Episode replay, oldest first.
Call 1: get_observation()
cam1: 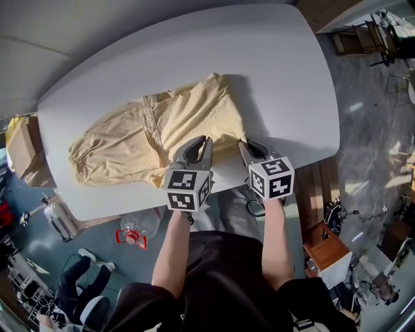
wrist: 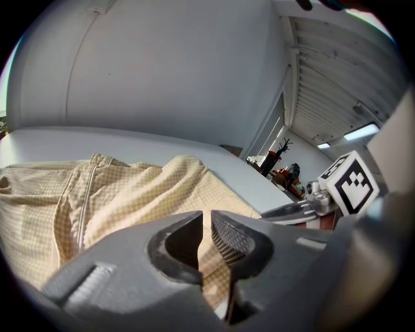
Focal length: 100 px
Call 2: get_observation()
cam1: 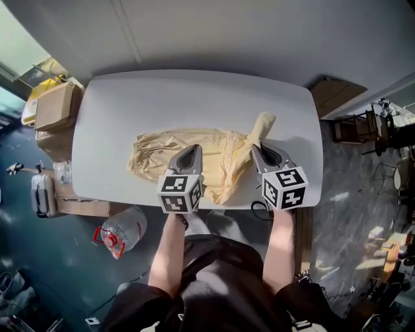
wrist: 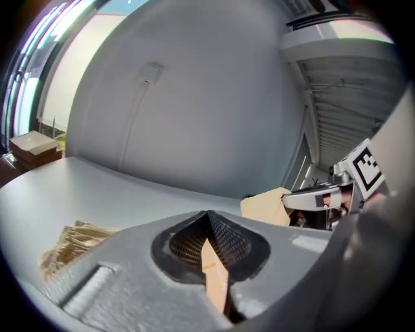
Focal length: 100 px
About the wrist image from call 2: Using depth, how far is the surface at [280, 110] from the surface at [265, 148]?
47.5 cm.
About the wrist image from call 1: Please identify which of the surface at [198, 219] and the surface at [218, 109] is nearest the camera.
The surface at [198, 219].
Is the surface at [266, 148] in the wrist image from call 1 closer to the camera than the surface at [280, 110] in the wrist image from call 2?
No.
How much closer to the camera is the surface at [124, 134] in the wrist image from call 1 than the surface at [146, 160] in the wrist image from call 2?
17.4 cm.
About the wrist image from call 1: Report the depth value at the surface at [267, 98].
104.6 cm.
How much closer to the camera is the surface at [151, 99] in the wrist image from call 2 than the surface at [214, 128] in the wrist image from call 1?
37.2 cm.
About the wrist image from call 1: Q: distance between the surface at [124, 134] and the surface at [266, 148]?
423.6 cm.
